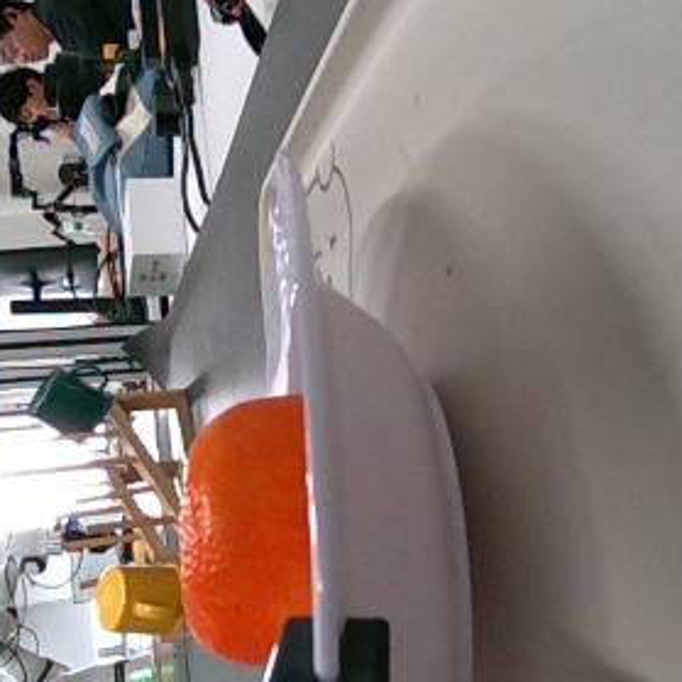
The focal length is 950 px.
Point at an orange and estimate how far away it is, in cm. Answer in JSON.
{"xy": [248, 502], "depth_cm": 20.7}
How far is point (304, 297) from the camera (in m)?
0.183
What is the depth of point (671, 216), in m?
0.140
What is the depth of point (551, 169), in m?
0.176
